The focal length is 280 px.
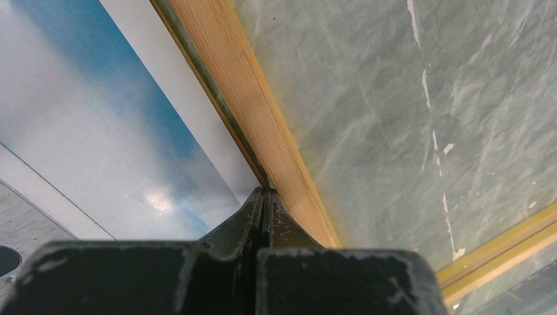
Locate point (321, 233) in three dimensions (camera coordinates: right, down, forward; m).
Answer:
(0.026, 0.044, 0.170)

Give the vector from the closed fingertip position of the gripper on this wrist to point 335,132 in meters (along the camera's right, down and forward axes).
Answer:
(0.037, -0.032, 0.004)

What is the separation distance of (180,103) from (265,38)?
0.045 m

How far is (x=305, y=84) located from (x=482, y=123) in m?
0.132

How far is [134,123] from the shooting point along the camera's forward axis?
0.115m

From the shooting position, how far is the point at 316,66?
13.3cm

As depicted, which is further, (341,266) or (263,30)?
(263,30)

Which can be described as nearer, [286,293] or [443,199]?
[286,293]

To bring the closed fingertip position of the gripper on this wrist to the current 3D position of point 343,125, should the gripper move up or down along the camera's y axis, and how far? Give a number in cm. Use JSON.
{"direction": "up", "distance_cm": 3.6}

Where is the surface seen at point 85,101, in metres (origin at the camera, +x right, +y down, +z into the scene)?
(-0.073, -0.022, 0.107)

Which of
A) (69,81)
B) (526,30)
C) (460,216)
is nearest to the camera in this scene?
(69,81)

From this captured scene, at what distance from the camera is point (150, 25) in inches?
3.90

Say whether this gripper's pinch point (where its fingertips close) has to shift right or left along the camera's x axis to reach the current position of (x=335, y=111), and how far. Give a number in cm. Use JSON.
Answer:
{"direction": "right", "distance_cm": 3.6}

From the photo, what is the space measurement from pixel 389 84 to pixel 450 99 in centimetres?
4.7

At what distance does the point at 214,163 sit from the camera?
0.133 metres

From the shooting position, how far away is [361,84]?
0.475ft

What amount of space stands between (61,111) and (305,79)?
0.333 ft

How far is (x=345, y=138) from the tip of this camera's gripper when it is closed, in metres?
0.053

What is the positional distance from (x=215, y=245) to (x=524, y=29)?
0.668 ft

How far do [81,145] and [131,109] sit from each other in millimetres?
26

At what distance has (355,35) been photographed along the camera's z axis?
0.432 feet

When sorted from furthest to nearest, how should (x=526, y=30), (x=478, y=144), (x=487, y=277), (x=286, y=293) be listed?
1. (x=487, y=277)
2. (x=478, y=144)
3. (x=526, y=30)
4. (x=286, y=293)

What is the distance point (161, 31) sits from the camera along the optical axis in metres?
0.101

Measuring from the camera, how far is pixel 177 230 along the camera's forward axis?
147 mm

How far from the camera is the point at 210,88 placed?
0.380ft

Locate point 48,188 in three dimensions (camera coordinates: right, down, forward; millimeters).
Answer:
(-97, 12, 118)

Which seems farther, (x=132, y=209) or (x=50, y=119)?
(x=132, y=209)
